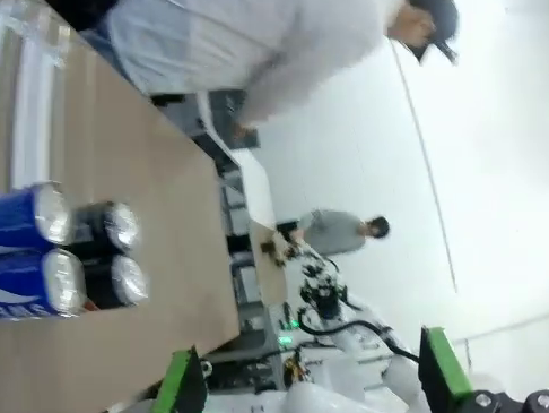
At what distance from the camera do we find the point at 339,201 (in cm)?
448.0

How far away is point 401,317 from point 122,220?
425.9 centimetres

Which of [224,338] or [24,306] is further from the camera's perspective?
[224,338]

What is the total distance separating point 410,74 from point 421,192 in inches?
55.10

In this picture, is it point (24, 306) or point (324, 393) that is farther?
point (324, 393)

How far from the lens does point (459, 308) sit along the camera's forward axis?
4.05 meters

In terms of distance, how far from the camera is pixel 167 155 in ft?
3.21

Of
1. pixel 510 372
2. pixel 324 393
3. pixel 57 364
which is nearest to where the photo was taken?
pixel 57 364

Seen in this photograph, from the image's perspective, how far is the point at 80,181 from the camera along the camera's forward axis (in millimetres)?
577

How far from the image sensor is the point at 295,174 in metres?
4.62

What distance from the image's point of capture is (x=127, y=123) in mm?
773

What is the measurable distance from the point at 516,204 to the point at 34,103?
4.64m

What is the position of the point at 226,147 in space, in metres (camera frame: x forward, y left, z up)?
(1.751, 0.209, 0.255)

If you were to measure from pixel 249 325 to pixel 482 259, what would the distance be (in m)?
2.67

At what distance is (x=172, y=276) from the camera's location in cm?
86.9

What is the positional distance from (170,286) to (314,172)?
12.588ft

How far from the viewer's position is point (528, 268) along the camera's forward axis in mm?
3905

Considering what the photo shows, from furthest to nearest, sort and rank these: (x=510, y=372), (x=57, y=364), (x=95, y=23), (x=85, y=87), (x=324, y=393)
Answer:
(x=510, y=372), (x=95, y=23), (x=324, y=393), (x=85, y=87), (x=57, y=364)

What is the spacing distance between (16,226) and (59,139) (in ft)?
0.99

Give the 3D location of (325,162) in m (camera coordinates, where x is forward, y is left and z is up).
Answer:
(4.554, -0.575, 0.500)

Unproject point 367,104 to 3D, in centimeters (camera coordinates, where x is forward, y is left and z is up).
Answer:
(450.0, -105.3, 117.6)

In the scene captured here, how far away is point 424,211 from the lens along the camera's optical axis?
424.5cm

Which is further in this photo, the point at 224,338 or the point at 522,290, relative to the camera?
the point at 522,290
